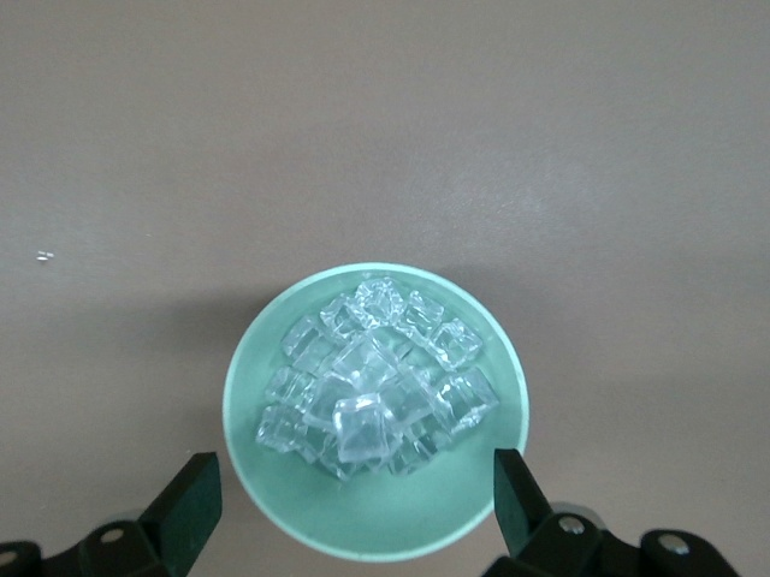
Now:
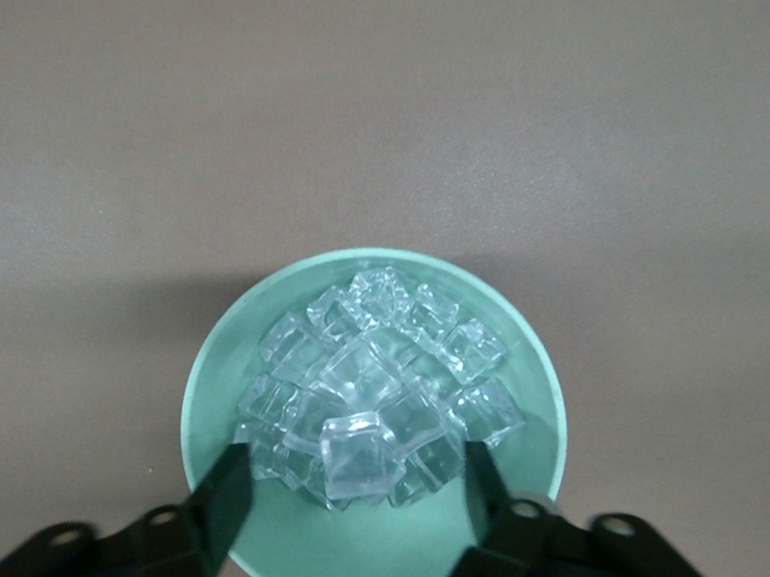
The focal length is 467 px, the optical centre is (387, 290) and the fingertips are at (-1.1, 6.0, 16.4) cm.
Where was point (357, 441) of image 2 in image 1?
[363, 415]
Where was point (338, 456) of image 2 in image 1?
[348, 429]
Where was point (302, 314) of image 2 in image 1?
[316, 316]
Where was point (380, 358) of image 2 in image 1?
[381, 351]
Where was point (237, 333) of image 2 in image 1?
[265, 333]
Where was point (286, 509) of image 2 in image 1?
[305, 477]
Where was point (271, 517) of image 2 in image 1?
[292, 483]
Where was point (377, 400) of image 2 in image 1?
[378, 385]
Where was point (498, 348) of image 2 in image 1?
[476, 341]
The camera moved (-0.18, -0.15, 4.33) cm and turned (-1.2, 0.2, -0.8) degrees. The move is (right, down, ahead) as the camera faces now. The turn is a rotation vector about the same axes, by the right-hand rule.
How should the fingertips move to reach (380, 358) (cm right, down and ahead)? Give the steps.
In image 1: (381, 351)
Lens distortion: small
Corrected for the turn = (381, 351) rotated by (1.2, -0.2, 0.8) degrees = (379, 341)
Parallax in y = 341 - 358 = -17 px
Pixels from centre = 341 - 290 = 51 px
Depth = (focal length * move down - pixels from centre * move ahead) / parallax = (467 * (-0.15) - 51 * 4.33) / (-17) = (-70.05 - 220.83) / (-17) = -290.88 / (-17) = 17.1 cm
Right of the camera = (x - centre x) * depth / focal length = (380 - 387) * 17.1 / 467 = -0.3 cm
Down from the camera = (y - centre y) * depth / focal length = (358 - 290) * 17.1 / 467 = 2.5 cm
From the fingertips = (right, down, depth) - fingertips = (-0.3, 2.5, 17.1) - (-1.1, 6.0, 16.4) = (0.8, -3.5, 0.7) cm
Would the fingertips close on that exact spot? no
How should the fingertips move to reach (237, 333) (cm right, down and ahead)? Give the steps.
In image 1: (265, 333)
Lens distortion: small
Corrected for the turn = (265, 333) rotated by (1.2, -0.2, 0.8) degrees = (263, 321)
Parallax in x = 263 - 237 = 26 px
Pixels from centre = 263 - 387 = -124 px
Depth = (focal length * move right - pixels from centre * move ahead) / parallax = (467 * (-0.18) - (-124) * 4.33) / 26 = (-84.06 - (-536.92)) / 26 = 452.86 / 26 = 17.4 cm
Right of the camera = (x - centre x) * depth / focal length = (237 - 387) * 17.4 / 467 = -5.6 cm
Down from the camera = (y - centre y) * depth / focal length = (333 - 290) * 17.4 / 467 = 1.6 cm
From the fingertips = (right, down, depth) - fingertips = (-5.6, 1.6, 17.4) - (-1.1, 6.0, 16.4) = (-4.5, -4.4, 1.0) cm
Would the fingertips close on that exact spot? no
